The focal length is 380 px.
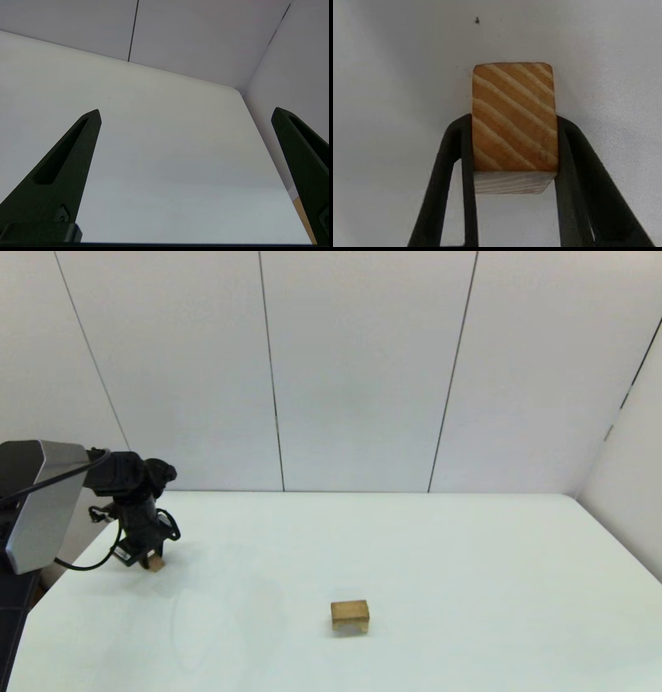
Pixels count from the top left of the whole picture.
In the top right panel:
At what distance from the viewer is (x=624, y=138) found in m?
0.136

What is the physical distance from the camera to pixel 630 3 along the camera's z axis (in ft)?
0.387

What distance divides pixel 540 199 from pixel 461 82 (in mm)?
55

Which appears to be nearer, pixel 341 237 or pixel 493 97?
pixel 493 97

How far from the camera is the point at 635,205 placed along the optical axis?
148 mm

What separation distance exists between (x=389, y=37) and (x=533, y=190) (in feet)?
0.215

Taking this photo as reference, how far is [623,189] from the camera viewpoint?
145 mm

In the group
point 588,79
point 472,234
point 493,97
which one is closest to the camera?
point 472,234

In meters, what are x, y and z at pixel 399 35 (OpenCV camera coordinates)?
(-0.030, -0.027, 0.116)

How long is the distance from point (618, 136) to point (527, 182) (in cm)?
4.3

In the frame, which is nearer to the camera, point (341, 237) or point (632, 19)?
point (632, 19)

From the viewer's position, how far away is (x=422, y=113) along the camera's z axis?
0.127 meters

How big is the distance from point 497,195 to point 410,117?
0.044m

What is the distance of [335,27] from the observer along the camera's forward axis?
11.4 centimetres

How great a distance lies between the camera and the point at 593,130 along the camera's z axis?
0.134 meters

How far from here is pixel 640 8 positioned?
119 mm

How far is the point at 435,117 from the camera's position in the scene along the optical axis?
0.418 feet

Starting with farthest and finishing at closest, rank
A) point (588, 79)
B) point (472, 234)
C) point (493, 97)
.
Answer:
1. point (588, 79)
2. point (493, 97)
3. point (472, 234)

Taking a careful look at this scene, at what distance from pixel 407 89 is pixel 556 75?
49mm

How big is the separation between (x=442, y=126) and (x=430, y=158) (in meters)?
0.013

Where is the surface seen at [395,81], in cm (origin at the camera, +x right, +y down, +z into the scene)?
(-3.3, -1.4, 12.2)

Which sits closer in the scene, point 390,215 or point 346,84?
point 346,84

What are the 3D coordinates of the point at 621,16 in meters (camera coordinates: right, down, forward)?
(0.038, -0.033, 0.119)
